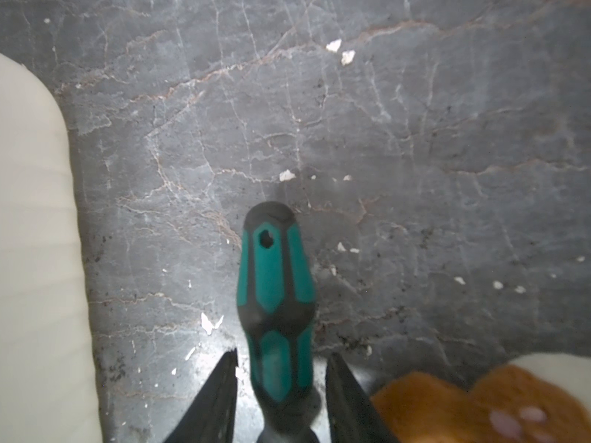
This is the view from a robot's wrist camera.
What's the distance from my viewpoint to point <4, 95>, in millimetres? The depth is 97 mm.
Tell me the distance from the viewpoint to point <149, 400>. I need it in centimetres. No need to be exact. Roughly 12 cm from the viewpoint.
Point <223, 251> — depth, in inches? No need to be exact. It's about 5 in away.
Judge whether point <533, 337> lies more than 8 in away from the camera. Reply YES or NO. NO.
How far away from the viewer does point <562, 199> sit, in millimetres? Looks like 96 mm.
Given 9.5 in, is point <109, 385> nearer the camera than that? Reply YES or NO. YES.
